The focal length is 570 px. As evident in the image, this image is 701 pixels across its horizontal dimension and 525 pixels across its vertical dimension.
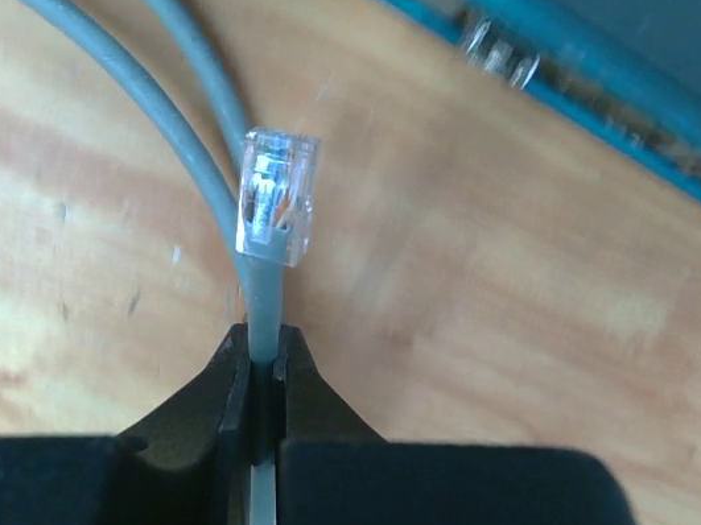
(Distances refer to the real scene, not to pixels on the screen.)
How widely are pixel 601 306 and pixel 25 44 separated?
16.3 centimetres

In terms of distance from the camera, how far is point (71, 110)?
0.429 ft

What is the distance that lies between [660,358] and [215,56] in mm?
147

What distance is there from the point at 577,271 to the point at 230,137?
0.10 metres

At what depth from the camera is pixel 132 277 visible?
142 millimetres

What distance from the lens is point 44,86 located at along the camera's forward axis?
5.06 inches

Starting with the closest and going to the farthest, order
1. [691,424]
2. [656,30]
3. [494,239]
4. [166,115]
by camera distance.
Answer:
[656,30] → [166,115] → [494,239] → [691,424]

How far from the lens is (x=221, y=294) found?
14.6cm

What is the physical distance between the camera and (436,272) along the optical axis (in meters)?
0.15

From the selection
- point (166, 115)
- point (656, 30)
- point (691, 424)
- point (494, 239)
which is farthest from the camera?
point (691, 424)

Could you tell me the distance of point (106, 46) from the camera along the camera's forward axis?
0.411ft

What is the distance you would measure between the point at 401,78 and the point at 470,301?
6.1 centimetres

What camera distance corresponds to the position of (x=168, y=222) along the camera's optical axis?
0.14 m

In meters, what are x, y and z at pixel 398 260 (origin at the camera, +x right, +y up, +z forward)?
(0.012, 0.001, 0.152)

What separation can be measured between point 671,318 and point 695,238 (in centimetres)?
2.3

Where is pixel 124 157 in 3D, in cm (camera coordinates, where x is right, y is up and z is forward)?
(-5.6, 2.6, 13.5)

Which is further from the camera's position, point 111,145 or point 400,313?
point 400,313

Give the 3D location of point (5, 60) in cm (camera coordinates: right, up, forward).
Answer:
(-8.2, 4.8, 12.6)

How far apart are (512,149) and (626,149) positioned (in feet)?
0.09

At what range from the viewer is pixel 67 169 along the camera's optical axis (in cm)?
13.4

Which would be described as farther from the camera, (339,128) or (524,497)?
(339,128)

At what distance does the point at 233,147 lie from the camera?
0.444 ft

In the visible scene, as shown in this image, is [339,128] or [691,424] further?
[691,424]
